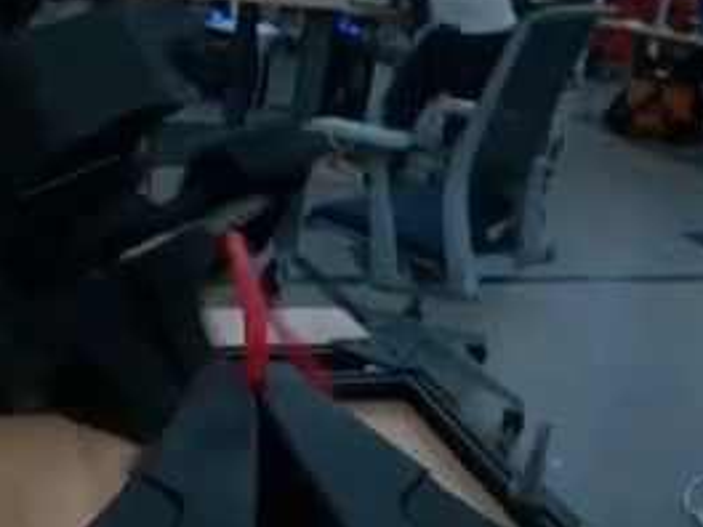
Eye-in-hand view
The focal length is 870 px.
Find the distance between the spot at pixel (499,198) and the camera.
Answer:
2.26 m
Relative to the camera, is the spot at pixel (147,310) farther off than the spot at pixel (600,102)?
Answer:
no
Looking at this photo, what's the depth of the spot at pixel (75,33)?
Answer:
0.22 m
Tell me if the spot at pixel (217,493) is farther away than the spot at pixel (501,91).
Answer:
no
Camera distance of the spot at pixel (435,195)?
Answer:
2.29 m
